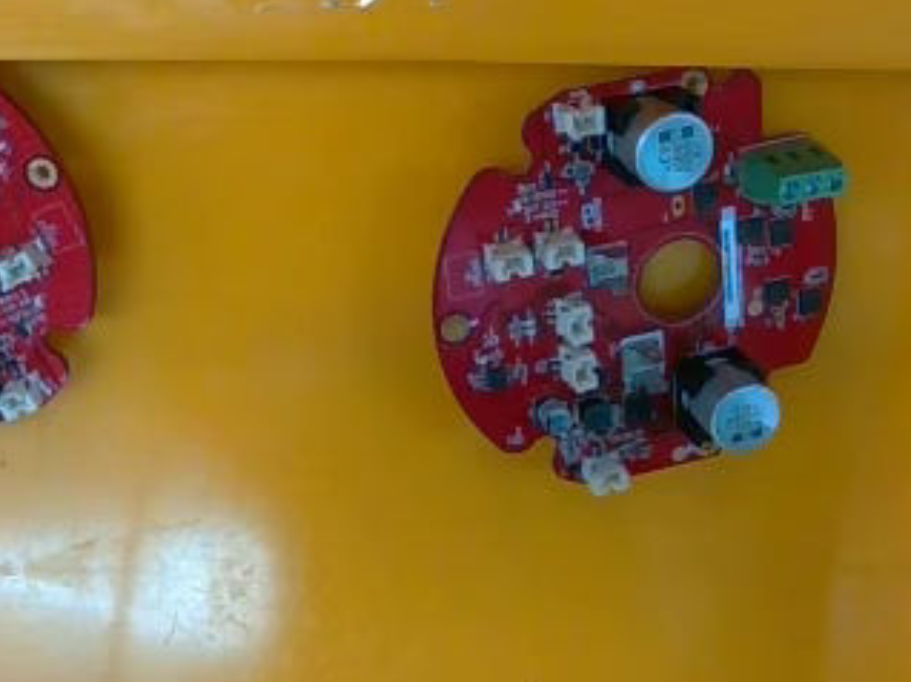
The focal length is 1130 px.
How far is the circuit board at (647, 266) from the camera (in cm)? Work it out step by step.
True size ~ 7.4 cm
Edges: (452, 380), (757, 203)
Apparent size = sqrt((757 - 452)**2 + (380 - 203)**2) = 353 px
Distance = focal length * true size / apparent size = 1130 * 7.4 / 353 = 23.7 cm
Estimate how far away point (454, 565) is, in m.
0.27
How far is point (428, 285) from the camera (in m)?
0.25
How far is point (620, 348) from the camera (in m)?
0.24
